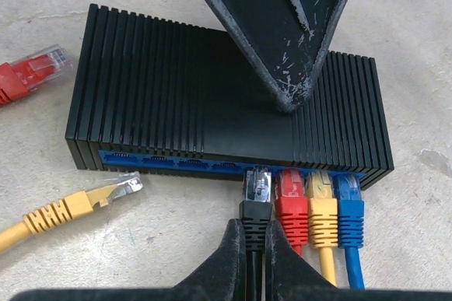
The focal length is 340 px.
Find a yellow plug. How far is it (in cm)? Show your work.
Position in the image: (323, 205)
Opposite edges: (309, 229), (337, 228)
Size in pixels = √((337 − 309)² + (229 − 228)²) = 28 px
Actual size ≈ 1.2 cm
Depth = focal length × actual size / size in pixels = 340 × 1.2 / 28 = 14.6 cm
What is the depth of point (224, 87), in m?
0.146
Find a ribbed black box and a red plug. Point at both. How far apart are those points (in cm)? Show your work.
Ribbed black box: at (174, 113), depth ≈ 13.6 cm
Red plug: at (291, 204), depth ≈ 14.7 cm
Gap in the image plane ≈ 6.1 cm
Depth gap = 14.7 − 13.6 = 1.1 cm
Distance = √(gap in the image plane² + depth gap²) = √(6.1² + 1.1²) = 6.2 cm
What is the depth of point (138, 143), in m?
0.127
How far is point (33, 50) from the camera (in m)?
0.157
